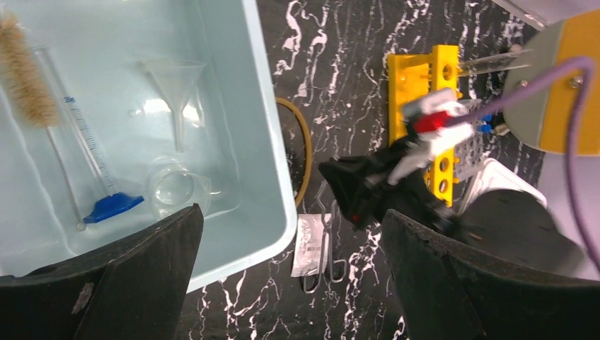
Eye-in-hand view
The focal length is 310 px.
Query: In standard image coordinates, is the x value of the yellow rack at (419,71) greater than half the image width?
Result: yes
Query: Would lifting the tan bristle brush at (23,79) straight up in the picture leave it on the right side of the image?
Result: no
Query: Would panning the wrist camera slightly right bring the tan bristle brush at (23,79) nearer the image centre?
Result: no
